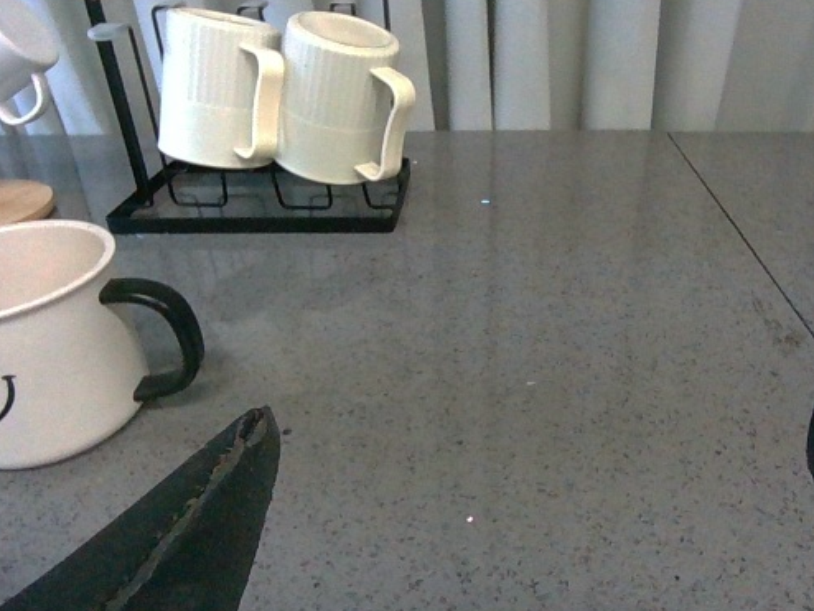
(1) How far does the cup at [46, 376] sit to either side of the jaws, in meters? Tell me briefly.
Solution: Approximately 0.189 metres left.
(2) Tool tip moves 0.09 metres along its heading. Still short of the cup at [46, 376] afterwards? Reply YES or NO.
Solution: YES
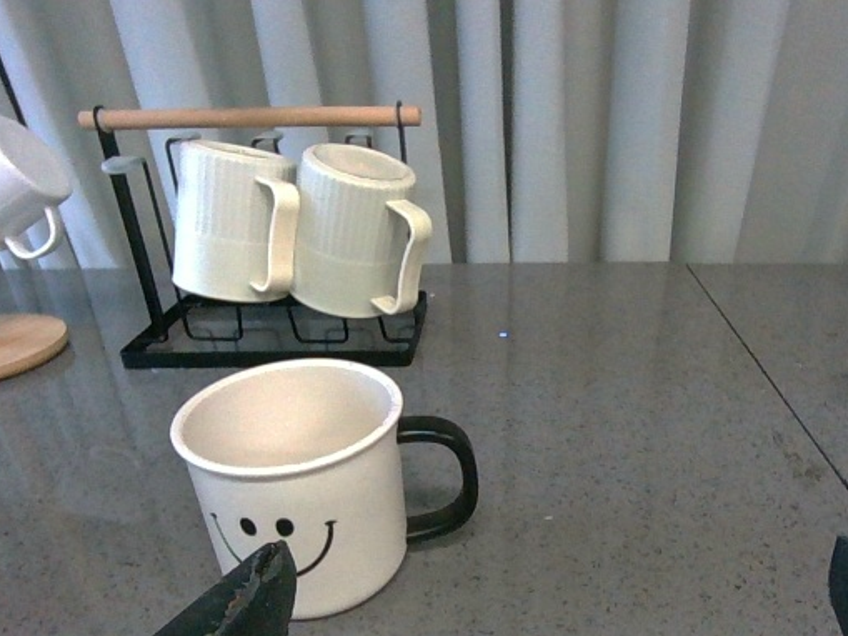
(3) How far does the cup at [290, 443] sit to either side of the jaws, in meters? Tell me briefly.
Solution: Approximately 0.106 metres left.
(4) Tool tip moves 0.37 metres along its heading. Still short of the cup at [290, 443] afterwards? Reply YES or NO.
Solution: NO
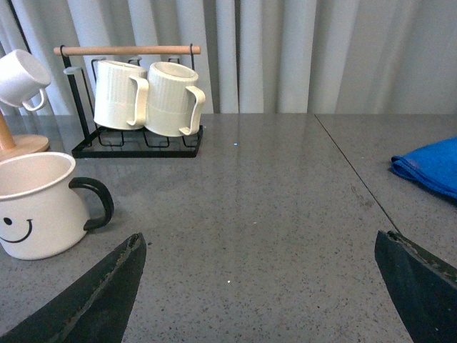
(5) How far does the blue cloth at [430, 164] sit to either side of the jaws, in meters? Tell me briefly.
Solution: Approximately 0.296 metres right.
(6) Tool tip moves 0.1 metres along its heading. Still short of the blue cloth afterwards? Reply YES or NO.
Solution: YES
